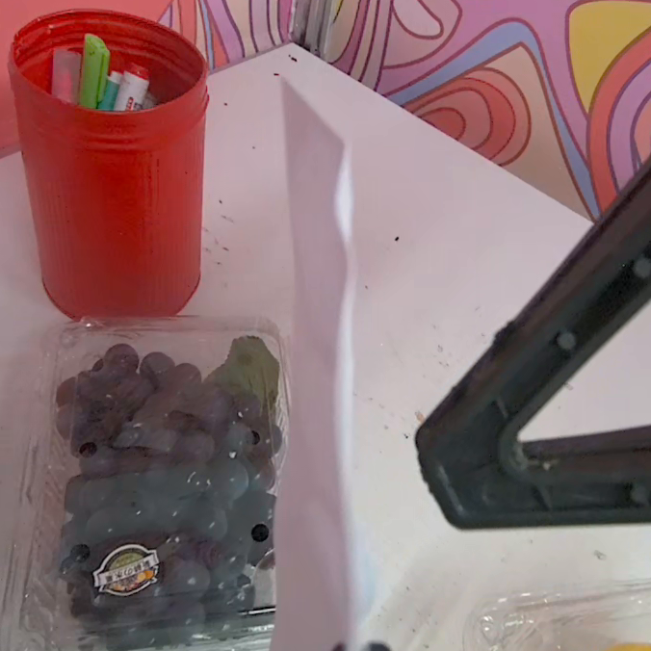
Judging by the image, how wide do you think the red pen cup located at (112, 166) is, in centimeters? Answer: 10 cm
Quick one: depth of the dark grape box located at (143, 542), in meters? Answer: 0.28 m
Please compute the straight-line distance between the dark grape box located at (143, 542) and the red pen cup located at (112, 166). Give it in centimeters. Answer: 19 cm
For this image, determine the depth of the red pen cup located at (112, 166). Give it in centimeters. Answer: 36 cm
